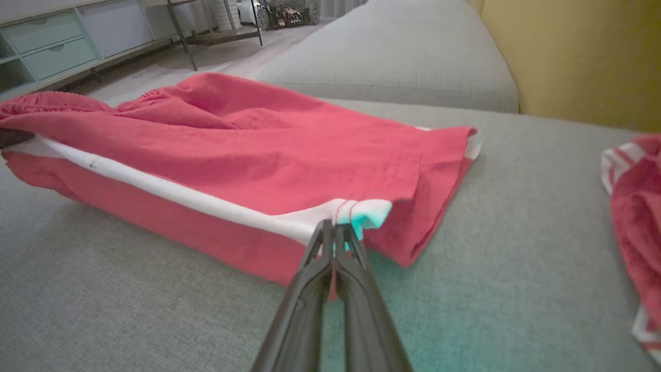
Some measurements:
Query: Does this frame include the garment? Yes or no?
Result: Yes.
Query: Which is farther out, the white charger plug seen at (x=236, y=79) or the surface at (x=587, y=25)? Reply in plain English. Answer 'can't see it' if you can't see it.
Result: can't see it
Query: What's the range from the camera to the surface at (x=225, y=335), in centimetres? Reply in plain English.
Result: Approximately 12.8 centimetres.
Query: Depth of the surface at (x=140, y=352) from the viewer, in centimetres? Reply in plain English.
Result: That's 12.6 centimetres.
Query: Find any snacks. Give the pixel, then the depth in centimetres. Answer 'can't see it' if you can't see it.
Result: can't see it
